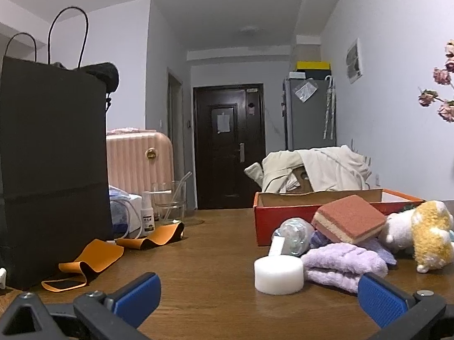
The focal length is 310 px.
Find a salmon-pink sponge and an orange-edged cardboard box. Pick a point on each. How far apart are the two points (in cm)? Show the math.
Salmon-pink sponge: pixel (350, 218), depth ≈ 41.7 cm
Orange-edged cardboard box: pixel (272, 209), depth ≈ 53.8 cm
Difference across the image ≈ 10.4 cm
Depth difference = 53.8 - 41.7 = 12.1 cm
Distance = √(difference across the image² + depth difference²) = √(10.4² + 12.1²) = 16.0 cm
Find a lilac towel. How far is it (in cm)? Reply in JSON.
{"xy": [341, 263], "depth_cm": 33.9}
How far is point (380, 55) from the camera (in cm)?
190.2
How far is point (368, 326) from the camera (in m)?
0.261
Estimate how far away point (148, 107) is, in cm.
297.6
